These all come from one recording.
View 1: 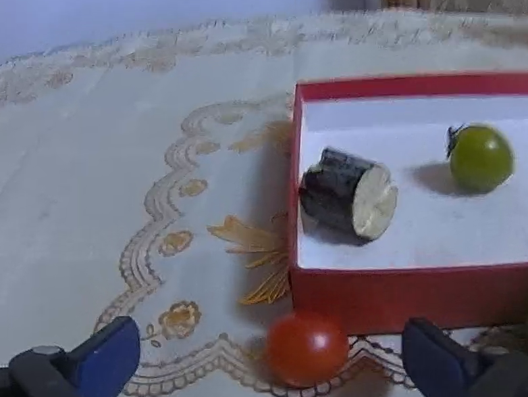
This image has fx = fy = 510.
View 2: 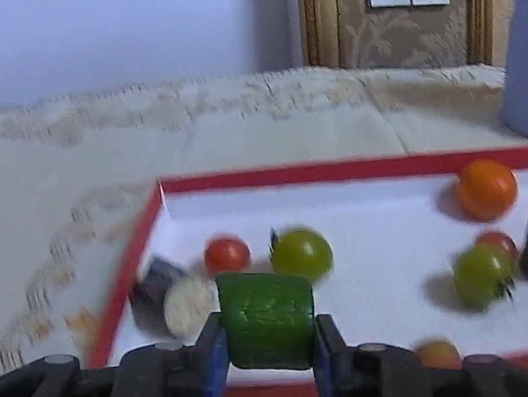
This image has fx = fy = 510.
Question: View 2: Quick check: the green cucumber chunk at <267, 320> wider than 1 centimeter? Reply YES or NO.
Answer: YES

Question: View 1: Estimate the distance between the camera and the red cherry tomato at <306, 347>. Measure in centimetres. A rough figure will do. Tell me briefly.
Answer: Roughly 16 centimeters.

